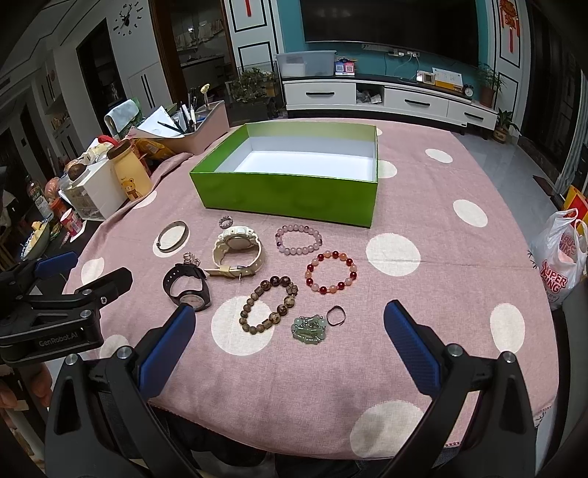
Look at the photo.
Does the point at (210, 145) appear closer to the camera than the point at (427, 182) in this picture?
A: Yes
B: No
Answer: B
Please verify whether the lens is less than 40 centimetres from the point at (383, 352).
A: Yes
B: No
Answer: A
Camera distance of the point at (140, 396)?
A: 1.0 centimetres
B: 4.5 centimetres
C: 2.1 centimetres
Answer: B
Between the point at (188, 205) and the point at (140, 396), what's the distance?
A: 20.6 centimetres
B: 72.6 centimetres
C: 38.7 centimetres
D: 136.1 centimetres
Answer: C
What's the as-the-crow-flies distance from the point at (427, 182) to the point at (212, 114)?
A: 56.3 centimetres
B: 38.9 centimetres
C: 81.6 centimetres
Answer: A
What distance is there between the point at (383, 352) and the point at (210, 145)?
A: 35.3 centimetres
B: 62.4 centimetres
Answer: B
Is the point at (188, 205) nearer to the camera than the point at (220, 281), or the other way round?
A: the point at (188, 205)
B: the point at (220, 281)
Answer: B
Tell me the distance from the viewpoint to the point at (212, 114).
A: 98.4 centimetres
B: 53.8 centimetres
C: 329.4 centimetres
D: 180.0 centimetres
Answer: B
